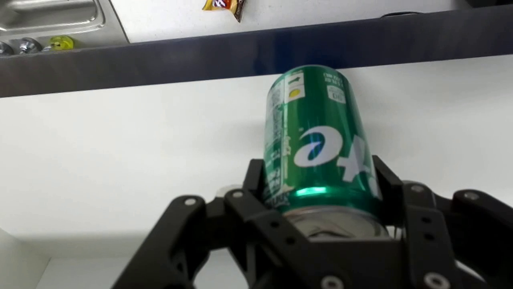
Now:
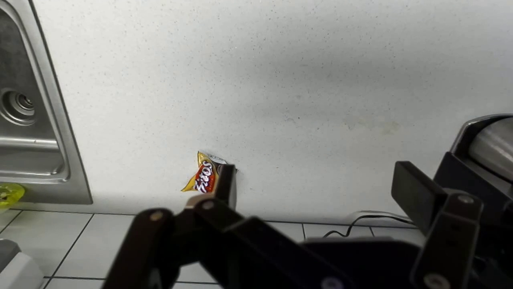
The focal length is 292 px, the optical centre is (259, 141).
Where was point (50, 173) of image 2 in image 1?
[89, 20]
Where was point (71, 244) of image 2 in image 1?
hidden
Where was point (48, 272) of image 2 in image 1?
hidden
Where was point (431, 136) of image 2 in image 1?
out of view
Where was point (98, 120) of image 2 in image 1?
out of view
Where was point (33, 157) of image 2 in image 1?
[70, 12]
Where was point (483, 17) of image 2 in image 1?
out of view
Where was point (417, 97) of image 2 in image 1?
out of view
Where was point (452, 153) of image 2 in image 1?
out of view
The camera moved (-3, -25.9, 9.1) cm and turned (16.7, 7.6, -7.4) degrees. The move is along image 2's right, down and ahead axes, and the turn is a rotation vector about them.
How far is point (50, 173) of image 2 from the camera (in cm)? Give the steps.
Match in image 1: (89, 20)
Lens distortion: small
Corrected for the turn = (89, 20) rotated by (-16.7, -7.6, 7.4) degrees = (63, 83)
Disparity in y = 83 - 173 = -90 px
Pixels from centre = 83 - 141 = -58 px
Depth = (focal length * move down - pixels from centre * move ahead) / disparity = (292 * (-25.9) - (-58) * 9.1) / (-90) = (-7562.8 - (-527.8)) / (-90) = -7035 / (-90) = 78.2 cm
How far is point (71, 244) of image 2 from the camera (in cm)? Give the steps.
Match in image 1: hidden, so can't triangulate
Depth ≈ 75.6 cm
